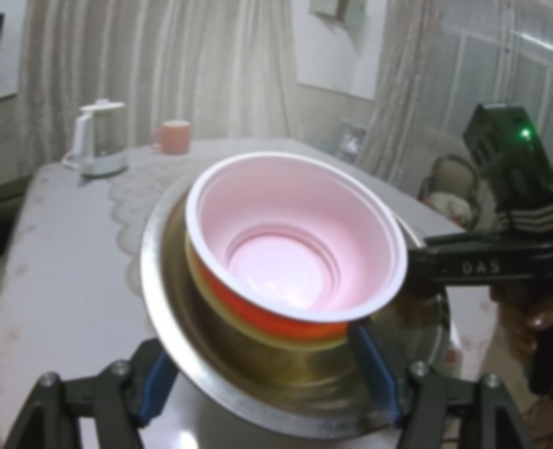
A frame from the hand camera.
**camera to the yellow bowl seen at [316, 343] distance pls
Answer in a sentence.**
The yellow bowl seen at [316, 343] appears at a camera distance of 10.7 cm.

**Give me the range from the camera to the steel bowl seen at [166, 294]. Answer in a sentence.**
The photo places the steel bowl seen at [166, 294] at a depth of 9.7 cm.

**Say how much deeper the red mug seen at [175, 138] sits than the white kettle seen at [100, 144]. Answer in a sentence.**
With the white kettle seen at [100, 144] set to zero depth, the red mug seen at [175, 138] sits at 18.6 cm.

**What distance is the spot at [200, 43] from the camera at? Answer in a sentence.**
In this image, the depth of the spot at [200, 43] is roughly 154.1 cm.

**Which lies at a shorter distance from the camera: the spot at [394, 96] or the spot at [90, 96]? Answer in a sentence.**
Between the spot at [394, 96] and the spot at [90, 96], the one more in the foreground is the spot at [90, 96].

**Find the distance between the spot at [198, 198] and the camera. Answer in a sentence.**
In camera coordinates, the spot at [198, 198] has a depth of 12.6 cm.

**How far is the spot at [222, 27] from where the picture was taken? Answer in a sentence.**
From where the picture was taken, the spot at [222, 27] is about 153.4 cm away.

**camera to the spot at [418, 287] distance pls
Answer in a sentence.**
The camera is separated from the spot at [418, 287] by 15.3 cm.

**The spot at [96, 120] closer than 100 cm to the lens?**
yes

